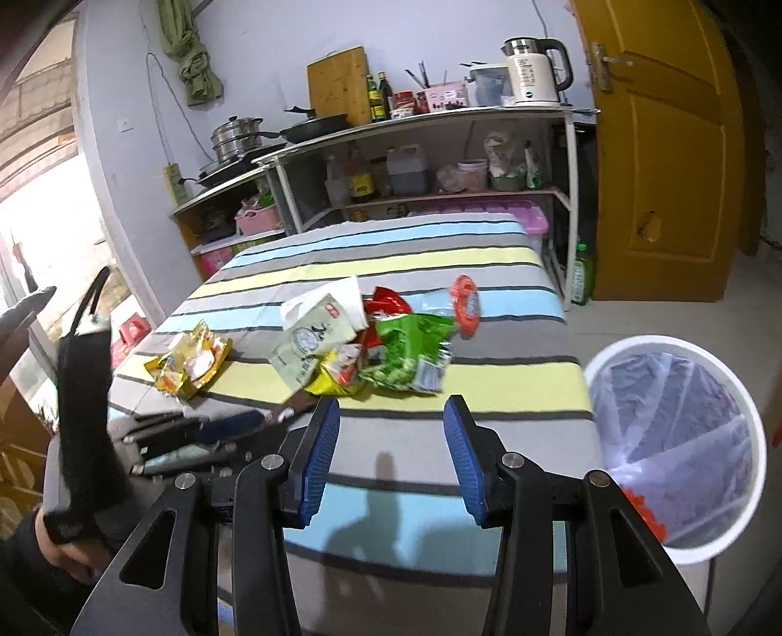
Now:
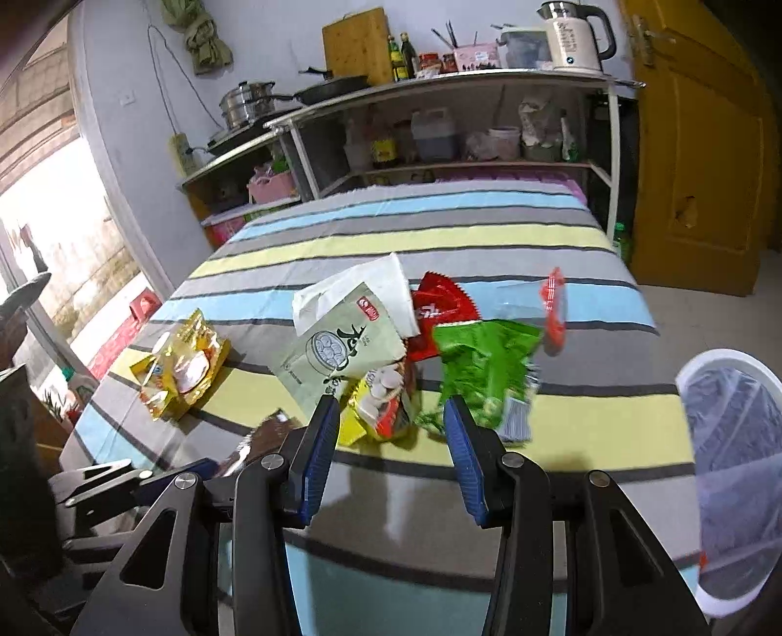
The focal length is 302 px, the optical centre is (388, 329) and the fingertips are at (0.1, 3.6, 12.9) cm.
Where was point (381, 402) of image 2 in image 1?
[343, 364]
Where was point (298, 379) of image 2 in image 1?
[284, 362]
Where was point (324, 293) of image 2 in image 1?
[303, 302]
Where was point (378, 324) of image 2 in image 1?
[338, 320]
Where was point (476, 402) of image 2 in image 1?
[399, 363]
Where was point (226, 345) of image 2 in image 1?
[228, 344]
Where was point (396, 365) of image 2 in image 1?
[352, 345]
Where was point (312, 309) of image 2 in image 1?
[294, 313]
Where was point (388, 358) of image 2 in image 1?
[344, 340]
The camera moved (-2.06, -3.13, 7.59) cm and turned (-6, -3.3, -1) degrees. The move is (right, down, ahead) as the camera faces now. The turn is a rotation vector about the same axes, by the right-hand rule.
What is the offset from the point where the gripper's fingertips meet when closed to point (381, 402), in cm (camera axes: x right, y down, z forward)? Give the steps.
Same point in image 1: (343, 364)
Lens distortion: small
With the camera's turn undone = (343, 364) rotated by (6, 3.3, 1) degrees = (361, 331)
Shift in y = 331 − 402 = -71 px
Pixels from centre = 331 − 329 = 2 px
Depth = (focal length × move down − pixels from centre × move ahead) ÷ shift = (302 × (-3.13) − 2 × 7.59) ÷ (-71) = (-945.26 − 15.18) ÷ (-71) = -960.44 ÷ (-71) = 13.5 cm
Right of the camera ≈ -0.4 cm
Down from the camera ≈ 3.4 cm
Offset = (right, down, depth) − fingertips = (-0.4, 3.4, 13.5) − (0.1, 3.6, 12.9) = (-0.5, -0.2, 0.6) cm
Is that point where the fingertips would close? maybe
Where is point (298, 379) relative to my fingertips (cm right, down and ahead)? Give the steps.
Same point in image 1: (284, 362)
Lens distortion: small
With the camera's turn undone = (284, 362) rotated by (6, 3.3, 1) degrees = (303, 328)
Shift in y = 328 − 379 = -51 px
Pixels from centre = 328 − 329 = -1 px
Depth = (focal length × move down − pixels from centre × move ahead) ÷ shift = (302 × (-3.13) − (-1) × 7.59) ÷ (-51) = (-945.26 − (-7.59)) ÷ (-51) = -937.67 ÷ (-51) = 18.4 cm
Right of the camera ≈ -5.7 cm
Down from the camera ≈ 3.2 cm
Offset = (right, down, depth) − fingertips = (-5.7, 3.2, 18.4) − (0.1, 3.6, 12.9) = (-5.8, -0.4, 5.5) cm
Is that point where the fingertips would close? no
